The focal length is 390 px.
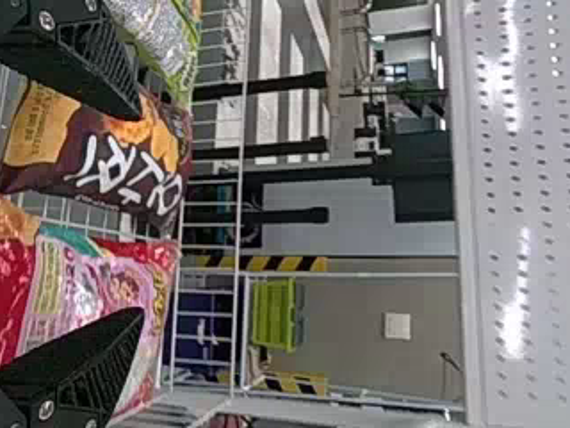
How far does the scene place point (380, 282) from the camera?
2.015 metres

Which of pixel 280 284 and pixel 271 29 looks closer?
pixel 280 284

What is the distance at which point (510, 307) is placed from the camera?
0.371 m

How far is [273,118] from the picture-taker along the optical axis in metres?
3.717

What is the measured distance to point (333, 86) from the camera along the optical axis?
6.371m

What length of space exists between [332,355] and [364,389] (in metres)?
0.265

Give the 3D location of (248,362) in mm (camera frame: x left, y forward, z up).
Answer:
(172, 1827, -701)

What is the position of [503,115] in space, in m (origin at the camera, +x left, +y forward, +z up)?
(-0.232, 0.402, 0.105)

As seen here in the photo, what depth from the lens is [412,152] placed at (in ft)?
4.475

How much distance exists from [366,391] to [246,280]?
0.768 metres

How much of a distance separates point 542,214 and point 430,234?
1.712 metres

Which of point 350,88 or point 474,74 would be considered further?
point 350,88

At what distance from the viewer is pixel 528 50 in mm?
407

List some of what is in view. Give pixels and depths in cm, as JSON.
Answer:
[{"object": "brown bag", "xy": [54, 143], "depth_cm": 26.7}]

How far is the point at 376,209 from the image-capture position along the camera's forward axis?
2111 mm

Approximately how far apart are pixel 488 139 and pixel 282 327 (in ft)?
5.220

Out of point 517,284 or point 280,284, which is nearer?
point 517,284

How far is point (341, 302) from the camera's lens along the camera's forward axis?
2.063 metres
